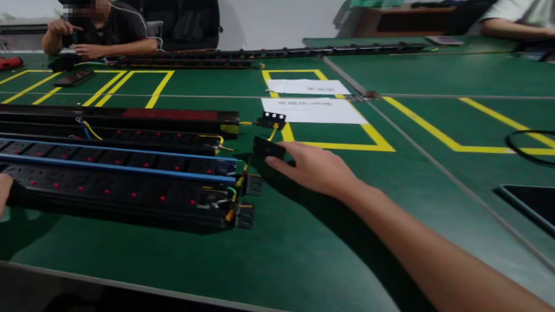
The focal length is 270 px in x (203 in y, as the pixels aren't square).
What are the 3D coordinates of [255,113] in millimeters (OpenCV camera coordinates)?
(-47, -135, 671)

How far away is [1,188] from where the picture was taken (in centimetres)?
29.8

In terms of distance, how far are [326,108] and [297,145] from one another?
1.018 feet

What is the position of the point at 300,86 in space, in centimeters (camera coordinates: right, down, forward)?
(7.1, -27.6, 85.9)

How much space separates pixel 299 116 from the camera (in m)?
0.699

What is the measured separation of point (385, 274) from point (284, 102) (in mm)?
506

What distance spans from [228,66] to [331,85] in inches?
14.06

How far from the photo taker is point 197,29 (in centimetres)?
233.5

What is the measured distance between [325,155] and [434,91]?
0.621 m

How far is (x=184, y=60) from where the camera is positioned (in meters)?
0.918

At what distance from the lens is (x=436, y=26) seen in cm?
211.5

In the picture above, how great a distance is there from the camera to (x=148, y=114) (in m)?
0.529

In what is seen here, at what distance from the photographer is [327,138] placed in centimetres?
63.9

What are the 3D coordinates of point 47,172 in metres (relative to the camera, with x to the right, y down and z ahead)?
(-0.359, 0.050, 0.354)

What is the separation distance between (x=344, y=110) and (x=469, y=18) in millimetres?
1964

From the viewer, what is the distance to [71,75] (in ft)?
2.488

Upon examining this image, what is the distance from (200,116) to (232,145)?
104mm

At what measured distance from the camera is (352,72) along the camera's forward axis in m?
1.021
